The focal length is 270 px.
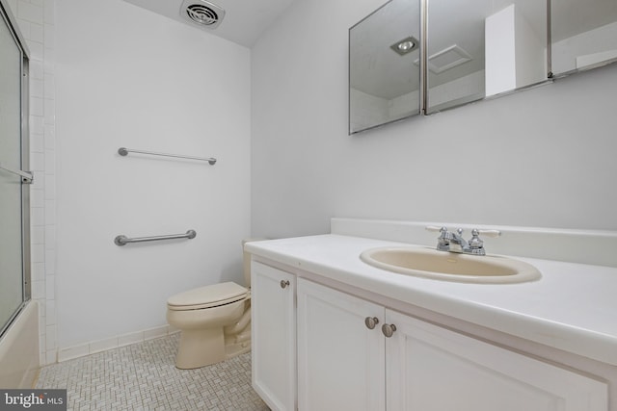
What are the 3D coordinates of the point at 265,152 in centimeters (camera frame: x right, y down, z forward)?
(-34, -42, 217)

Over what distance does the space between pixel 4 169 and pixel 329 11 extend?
180cm

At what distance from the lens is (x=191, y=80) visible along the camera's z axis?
2062 millimetres

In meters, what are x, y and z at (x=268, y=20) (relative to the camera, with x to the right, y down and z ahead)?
(-0.30, -1.38, 2.04)

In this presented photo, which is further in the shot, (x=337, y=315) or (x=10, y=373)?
(x=10, y=373)

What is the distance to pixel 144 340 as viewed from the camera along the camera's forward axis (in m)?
1.86

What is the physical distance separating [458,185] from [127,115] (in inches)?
79.2

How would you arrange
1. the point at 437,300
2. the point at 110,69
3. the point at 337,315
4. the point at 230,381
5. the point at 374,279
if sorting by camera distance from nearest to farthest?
1. the point at 437,300
2. the point at 374,279
3. the point at 337,315
4. the point at 230,381
5. the point at 110,69

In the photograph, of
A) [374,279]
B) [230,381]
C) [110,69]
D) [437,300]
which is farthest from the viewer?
[110,69]

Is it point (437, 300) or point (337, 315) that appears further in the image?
point (337, 315)

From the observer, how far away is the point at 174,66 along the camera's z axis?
6.53 ft

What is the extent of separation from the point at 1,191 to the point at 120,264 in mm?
746

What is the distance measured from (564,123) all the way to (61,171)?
237 centimetres

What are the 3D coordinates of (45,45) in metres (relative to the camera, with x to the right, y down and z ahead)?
(-1.51, -0.92, 1.56)

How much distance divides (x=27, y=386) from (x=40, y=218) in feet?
2.76

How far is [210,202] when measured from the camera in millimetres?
2150

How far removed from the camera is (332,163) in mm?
1586

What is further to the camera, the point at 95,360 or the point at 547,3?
the point at 95,360

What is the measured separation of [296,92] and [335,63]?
369 millimetres

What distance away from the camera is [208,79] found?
7.04 feet

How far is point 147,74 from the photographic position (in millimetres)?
1890

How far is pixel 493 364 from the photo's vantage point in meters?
0.47

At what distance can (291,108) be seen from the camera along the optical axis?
1887 mm
